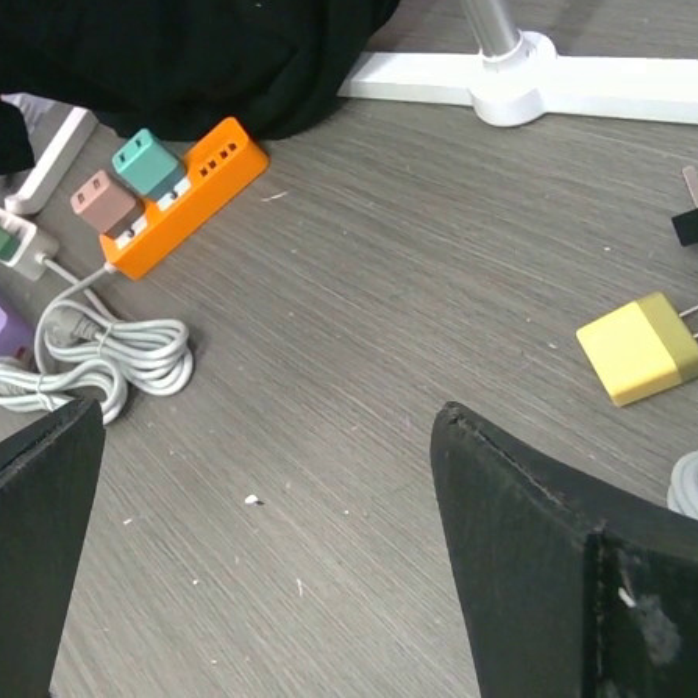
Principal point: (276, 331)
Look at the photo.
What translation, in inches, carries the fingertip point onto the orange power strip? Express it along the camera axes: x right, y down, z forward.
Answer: [-1.4, -6.2, 15.6]
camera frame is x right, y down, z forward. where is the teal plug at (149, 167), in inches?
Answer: [-4.0, -5.2, 21.4]
